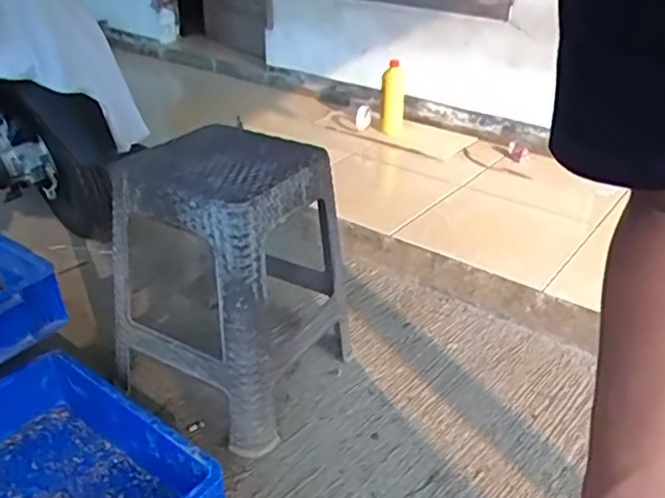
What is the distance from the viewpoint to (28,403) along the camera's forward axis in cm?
108.8

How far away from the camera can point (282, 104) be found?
2.532 metres

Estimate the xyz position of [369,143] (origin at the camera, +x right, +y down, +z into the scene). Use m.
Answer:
(0.131, -0.375, 2.189)

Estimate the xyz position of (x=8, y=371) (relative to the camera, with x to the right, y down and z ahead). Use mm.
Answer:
(-531, 201, 1010)

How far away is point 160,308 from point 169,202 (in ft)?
1.610

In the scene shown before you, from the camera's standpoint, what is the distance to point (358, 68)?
8.091 ft

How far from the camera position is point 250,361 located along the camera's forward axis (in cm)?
102.0

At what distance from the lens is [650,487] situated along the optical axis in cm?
31.5

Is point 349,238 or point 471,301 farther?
point 349,238

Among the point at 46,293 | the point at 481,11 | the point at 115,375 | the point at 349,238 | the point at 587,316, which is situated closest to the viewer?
the point at 46,293

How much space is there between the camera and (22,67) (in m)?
1.218

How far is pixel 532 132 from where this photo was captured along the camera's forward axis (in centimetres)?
211.9

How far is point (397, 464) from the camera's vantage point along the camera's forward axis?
1.089 m

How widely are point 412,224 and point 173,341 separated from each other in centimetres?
77.4

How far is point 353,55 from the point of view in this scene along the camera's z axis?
2509 millimetres

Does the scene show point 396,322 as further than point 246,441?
Yes

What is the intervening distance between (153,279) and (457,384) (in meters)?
0.692

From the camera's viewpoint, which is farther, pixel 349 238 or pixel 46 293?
pixel 349 238

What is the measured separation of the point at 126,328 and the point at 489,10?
1.598 metres

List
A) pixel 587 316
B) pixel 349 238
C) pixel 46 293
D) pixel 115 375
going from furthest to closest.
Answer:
1. pixel 349 238
2. pixel 587 316
3. pixel 115 375
4. pixel 46 293

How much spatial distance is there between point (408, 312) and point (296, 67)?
5.286 ft

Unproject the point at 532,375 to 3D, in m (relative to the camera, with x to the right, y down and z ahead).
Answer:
(0.427, 0.270, 1.316)

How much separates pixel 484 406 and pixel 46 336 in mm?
828
